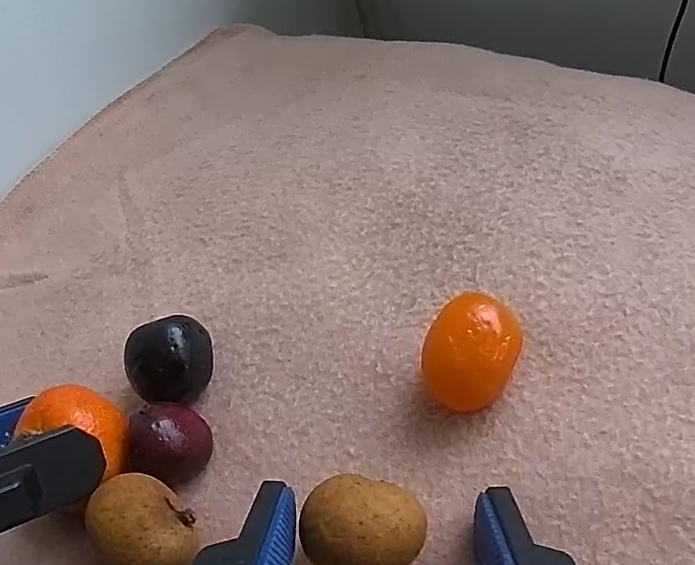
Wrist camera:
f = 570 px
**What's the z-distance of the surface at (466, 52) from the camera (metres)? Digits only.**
0.25

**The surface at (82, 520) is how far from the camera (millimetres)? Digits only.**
143

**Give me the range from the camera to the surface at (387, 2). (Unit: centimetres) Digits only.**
43

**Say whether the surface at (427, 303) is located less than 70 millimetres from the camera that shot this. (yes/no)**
no

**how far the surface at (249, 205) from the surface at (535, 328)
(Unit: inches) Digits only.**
5

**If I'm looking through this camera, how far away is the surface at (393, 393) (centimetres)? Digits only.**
15

